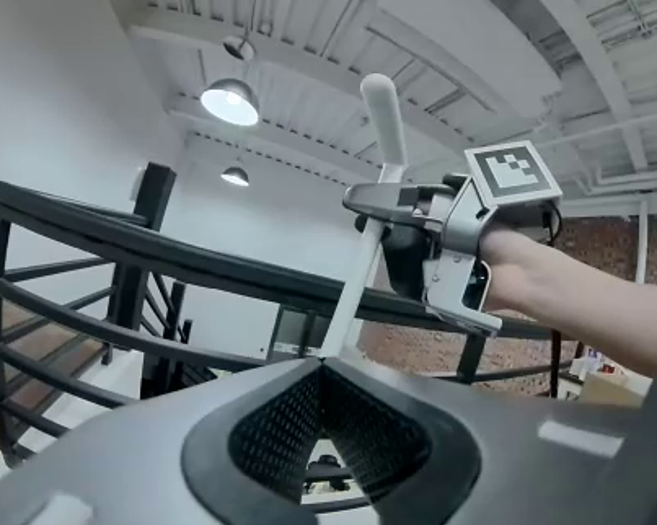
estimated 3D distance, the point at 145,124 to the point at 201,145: 7.6 feet
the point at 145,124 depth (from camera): 8.8 feet
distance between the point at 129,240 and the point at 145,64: 11.0 feet
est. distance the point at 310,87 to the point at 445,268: 10.8 feet
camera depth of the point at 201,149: 16.1 feet
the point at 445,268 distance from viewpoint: 0.6 feet
